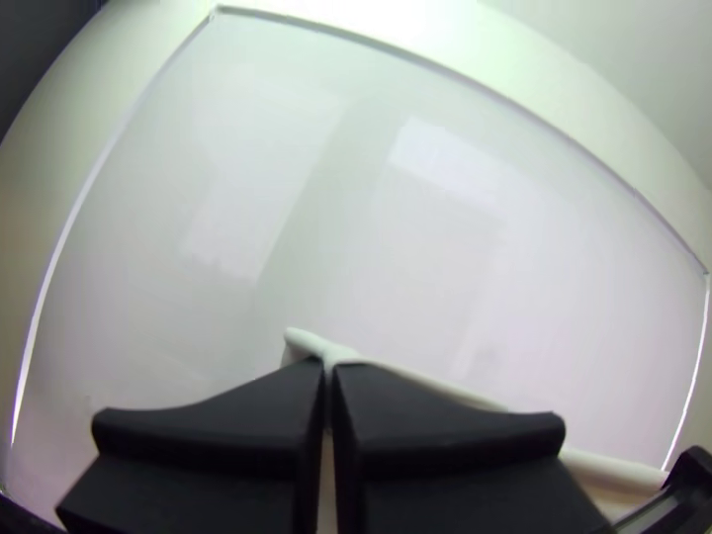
the spot at (188, 48) distance from lens = 69.8 cm
closer: the spot at (234, 247) or the spot at (515, 43) = the spot at (234, 247)
foreground pick, the spot at (86, 316) vs the spot at (600, 222) = the spot at (86, 316)
farther object (the spot at (593, 164) | the spot at (133, 246)) = the spot at (593, 164)
direct distance the spot at (133, 246)–the spot at (593, 164) = 113.8 cm
Euclidean the spot at (188, 48)–the spot at (86, 316) = 72.7 cm
the spot at (234, 247) → the spot at (515, 43) length = 96.2 cm
